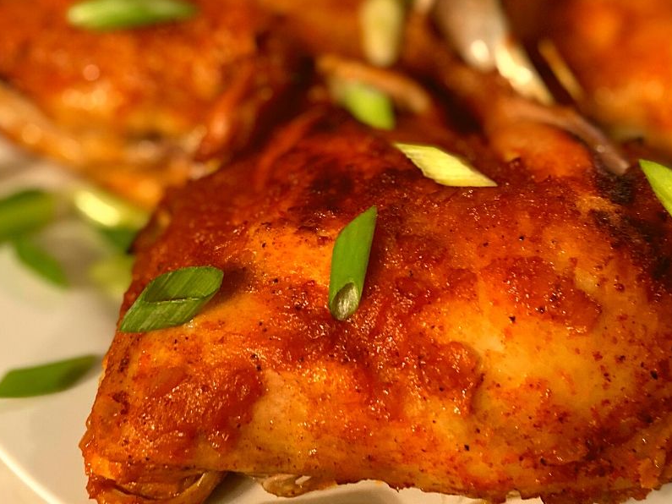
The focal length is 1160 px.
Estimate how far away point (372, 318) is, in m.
0.175
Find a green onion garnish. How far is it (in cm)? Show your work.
Location: (128, 9)
Opposite edges: (68, 13), (194, 6)
Size in pixels = √((194 - 68)² + (13 - 6)²) = 126 px
Actual size ≈ 2.6 cm
Distance = focal length × actual size / size in pixels = 1160 × 2.6 / 126 = 23.9 cm
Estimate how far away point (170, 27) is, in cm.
23.9
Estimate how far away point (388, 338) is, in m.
0.173
